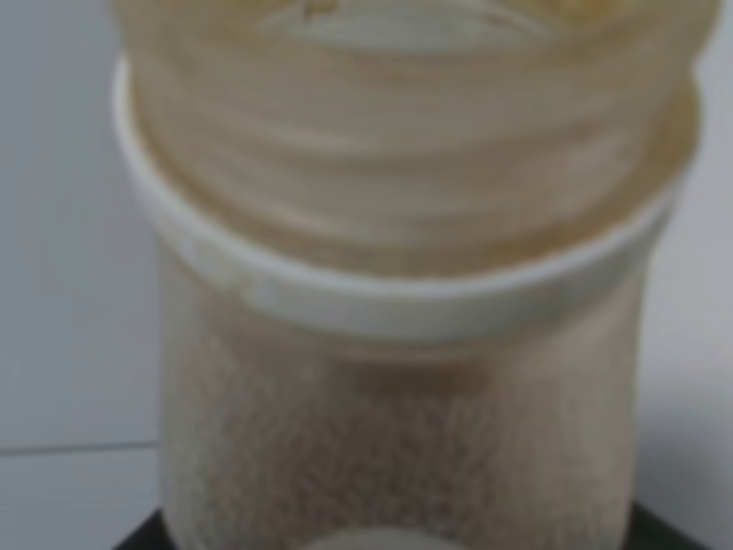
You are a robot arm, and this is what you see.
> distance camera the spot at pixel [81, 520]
The spot at pixel [81, 520] appears at a camera distance of 40.3 centimeters.
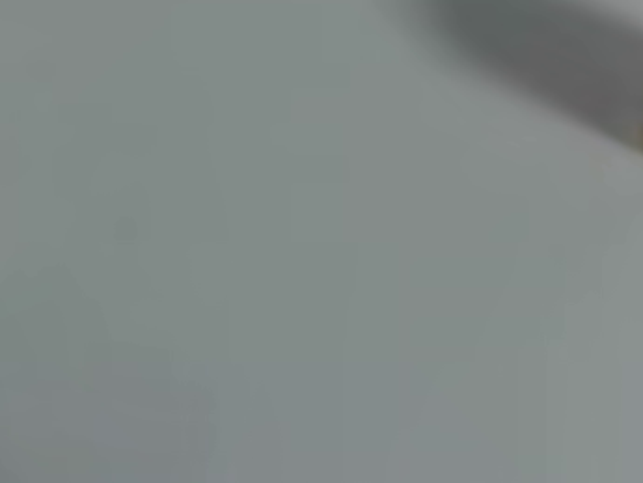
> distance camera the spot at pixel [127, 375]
The spot at pixel [127, 375] appears at a camera distance of 37.0 centimeters.
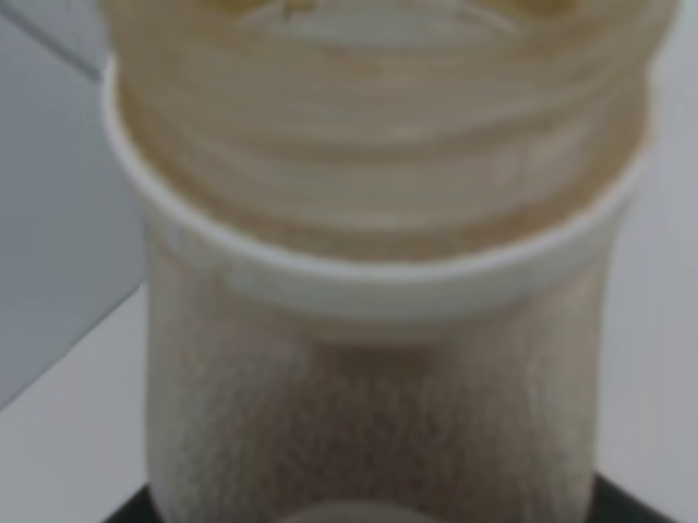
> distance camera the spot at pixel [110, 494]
The spot at pixel [110, 494] appears at a camera distance of 40.6 centimeters.
